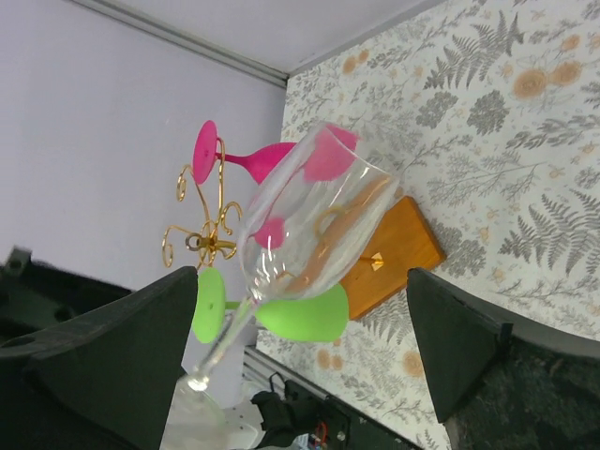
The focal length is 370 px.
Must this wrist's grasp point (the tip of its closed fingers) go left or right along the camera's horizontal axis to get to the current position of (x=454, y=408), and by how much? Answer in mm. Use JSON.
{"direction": "right", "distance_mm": 43}

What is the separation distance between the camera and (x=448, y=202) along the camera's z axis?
55.3 cm

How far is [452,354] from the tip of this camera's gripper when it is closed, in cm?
6.5

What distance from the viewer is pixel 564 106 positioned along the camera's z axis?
0.443 meters

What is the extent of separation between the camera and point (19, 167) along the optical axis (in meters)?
0.682

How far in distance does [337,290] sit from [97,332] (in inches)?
14.97

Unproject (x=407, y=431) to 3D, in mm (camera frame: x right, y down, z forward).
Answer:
(161, 314, 564)

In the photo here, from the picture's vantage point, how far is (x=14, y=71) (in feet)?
2.208

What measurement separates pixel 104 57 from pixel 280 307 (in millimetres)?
687

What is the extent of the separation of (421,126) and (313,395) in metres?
0.549

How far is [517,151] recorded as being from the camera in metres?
0.481

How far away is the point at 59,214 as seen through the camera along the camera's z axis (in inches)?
28.49

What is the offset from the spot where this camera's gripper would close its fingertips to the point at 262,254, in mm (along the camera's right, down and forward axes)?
(-24, -3, 70)

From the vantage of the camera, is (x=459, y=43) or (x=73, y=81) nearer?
(x=459, y=43)

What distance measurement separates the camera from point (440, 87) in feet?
1.930

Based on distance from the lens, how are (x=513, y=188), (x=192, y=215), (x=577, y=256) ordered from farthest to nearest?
(x=192, y=215), (x=513, y=188), (x=577, y=256)

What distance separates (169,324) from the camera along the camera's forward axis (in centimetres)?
11.8

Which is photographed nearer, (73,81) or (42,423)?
(42,423)

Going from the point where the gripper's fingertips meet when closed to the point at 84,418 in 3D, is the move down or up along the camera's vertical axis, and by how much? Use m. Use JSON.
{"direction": "down", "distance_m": 0.020}

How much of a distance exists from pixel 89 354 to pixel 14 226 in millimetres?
787

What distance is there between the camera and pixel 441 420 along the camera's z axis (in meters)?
0.113

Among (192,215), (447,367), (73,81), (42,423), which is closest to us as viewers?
(42,423)

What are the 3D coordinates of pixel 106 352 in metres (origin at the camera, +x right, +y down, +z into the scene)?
(-0.044, 0.027, 0.081)

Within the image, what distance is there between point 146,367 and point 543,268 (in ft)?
1.566

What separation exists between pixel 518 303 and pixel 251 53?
0.804 meters

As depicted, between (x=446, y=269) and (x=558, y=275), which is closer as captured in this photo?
(x=558, y=275)

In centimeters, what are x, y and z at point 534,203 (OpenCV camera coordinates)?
(29.1, -3.2, 45.7)
